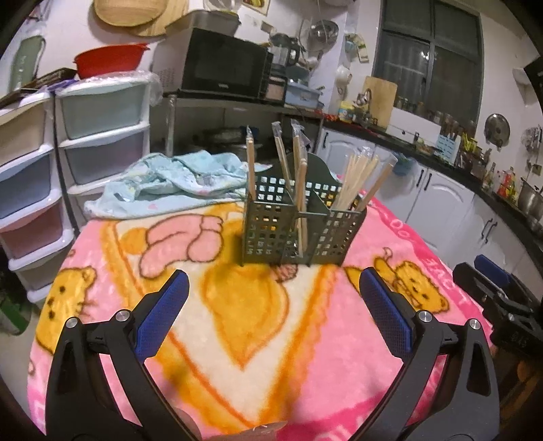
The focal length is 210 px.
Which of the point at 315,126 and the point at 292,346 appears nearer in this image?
the point at 292,346

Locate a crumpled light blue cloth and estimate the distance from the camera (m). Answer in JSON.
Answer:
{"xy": [169, 183], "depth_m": 0.418}

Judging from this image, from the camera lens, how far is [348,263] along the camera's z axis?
1.139 feet

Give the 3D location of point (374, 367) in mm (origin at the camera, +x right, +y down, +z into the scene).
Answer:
(124, 183, 181)

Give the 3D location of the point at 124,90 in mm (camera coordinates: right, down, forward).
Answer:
(-448, -382, 432)

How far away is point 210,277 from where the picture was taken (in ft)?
0.898

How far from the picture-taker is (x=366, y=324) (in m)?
0.238

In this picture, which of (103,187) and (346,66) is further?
(346,66)

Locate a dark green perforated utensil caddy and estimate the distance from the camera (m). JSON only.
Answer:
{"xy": [299, 231], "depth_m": 0.297}

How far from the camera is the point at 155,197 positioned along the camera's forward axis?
41.1 cm

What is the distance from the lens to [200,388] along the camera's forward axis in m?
0.143

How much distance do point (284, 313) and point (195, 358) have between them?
124 millimetres

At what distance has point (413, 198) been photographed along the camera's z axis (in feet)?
3.965

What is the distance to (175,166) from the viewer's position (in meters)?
0.496

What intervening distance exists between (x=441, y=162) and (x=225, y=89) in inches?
60.71

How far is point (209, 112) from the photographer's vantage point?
1.084m

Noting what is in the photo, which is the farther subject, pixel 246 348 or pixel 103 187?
pixel 103 187

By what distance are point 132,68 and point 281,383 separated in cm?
86.6

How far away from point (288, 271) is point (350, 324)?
4.84 inches

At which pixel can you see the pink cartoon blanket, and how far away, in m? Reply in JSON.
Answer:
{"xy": [237, 339], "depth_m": 0.203}
